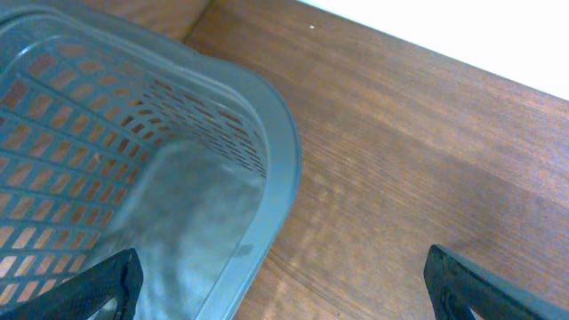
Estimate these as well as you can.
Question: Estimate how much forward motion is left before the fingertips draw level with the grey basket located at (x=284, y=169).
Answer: 0.068 m

